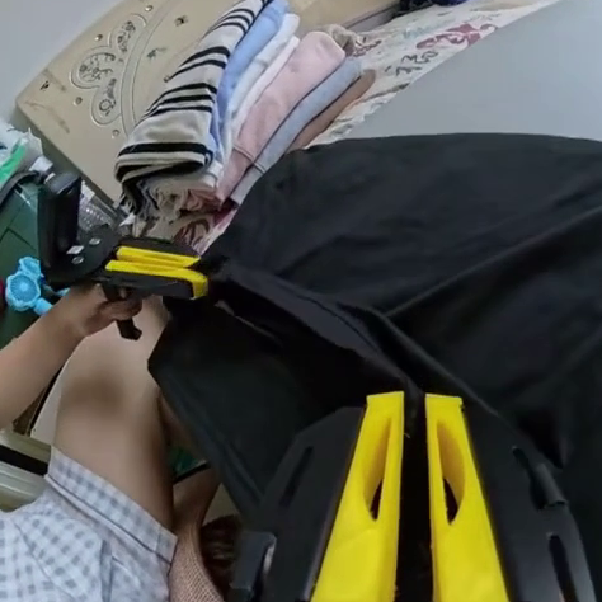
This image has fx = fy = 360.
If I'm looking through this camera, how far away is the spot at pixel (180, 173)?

The spot at pixel (180, 173) sits about 94.4 centimeters away.

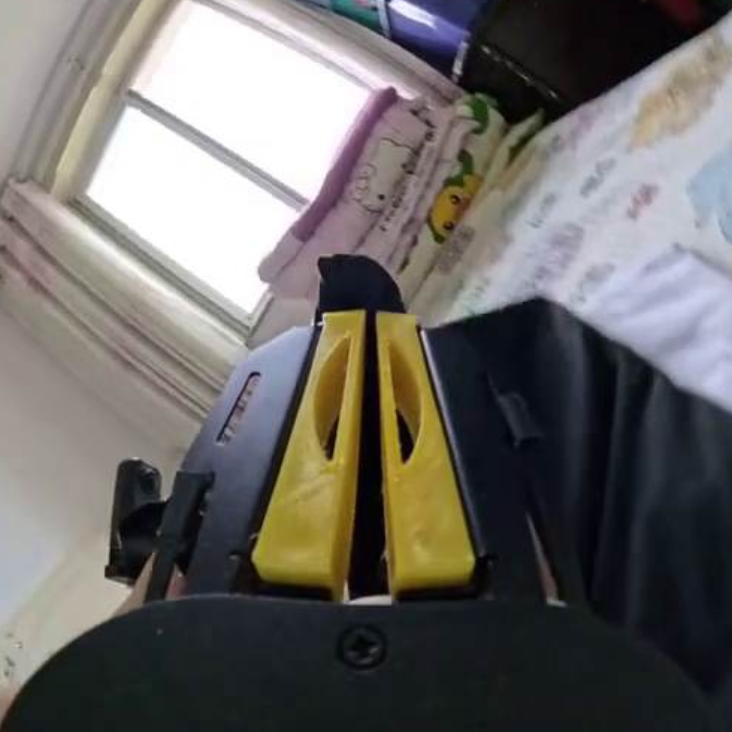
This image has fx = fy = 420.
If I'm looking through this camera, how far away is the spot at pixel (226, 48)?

The spot at pixel (226, 48) sits about 223.3 centimeters away.

